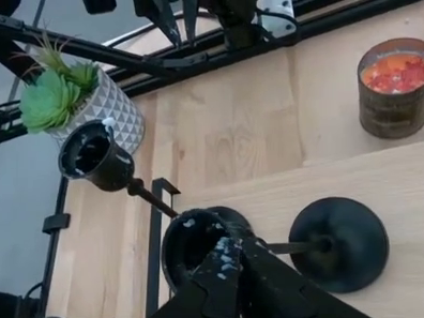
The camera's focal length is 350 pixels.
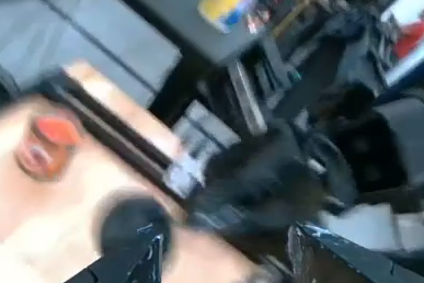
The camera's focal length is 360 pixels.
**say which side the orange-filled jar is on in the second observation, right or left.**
left

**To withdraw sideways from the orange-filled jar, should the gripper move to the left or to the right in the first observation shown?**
left

